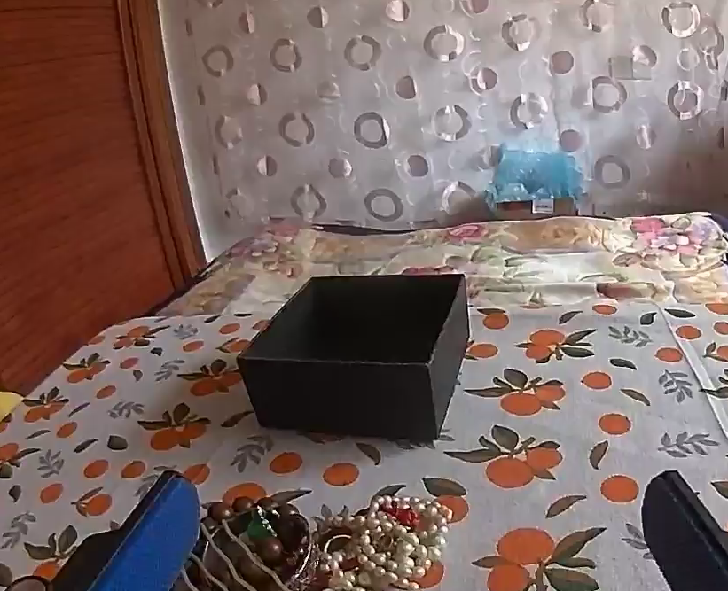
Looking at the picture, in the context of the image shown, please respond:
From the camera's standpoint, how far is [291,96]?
215.5 cm

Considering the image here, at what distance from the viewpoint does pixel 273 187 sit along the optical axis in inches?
92.36

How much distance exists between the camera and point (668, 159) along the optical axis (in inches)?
72.92

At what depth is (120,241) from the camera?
4.149ft

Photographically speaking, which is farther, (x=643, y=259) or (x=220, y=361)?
(x=643, y=259)

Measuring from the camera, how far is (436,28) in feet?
6.29

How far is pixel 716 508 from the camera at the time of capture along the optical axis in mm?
225

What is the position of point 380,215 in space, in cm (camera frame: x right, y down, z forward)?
(6.8, -33.5, 228.5)

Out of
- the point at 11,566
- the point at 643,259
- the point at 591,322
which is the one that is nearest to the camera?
the point at 11,566

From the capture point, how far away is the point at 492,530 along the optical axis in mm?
251

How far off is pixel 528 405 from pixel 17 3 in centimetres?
121.3

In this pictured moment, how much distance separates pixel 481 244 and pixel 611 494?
1.19m

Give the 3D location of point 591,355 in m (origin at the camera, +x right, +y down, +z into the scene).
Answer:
(0.167, 0.044, 0.378)

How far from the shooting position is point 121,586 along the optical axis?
7.6cm

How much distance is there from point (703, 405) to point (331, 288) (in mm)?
292

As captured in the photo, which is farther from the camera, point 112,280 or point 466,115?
point 466,115

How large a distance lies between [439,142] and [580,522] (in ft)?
6.59

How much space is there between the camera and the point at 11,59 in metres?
0.88

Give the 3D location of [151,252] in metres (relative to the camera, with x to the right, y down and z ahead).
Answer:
(-0.569, -0.120, 1.382)

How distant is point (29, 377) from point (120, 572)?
1.09 m

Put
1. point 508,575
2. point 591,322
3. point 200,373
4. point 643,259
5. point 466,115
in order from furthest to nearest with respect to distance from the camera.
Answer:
point 466,115 → point 643,259 → point 200,373 → point 591,322 → point 508,575

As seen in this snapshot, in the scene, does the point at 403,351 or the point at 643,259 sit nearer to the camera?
the point at 403,351

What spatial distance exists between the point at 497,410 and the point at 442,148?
6.256 ft
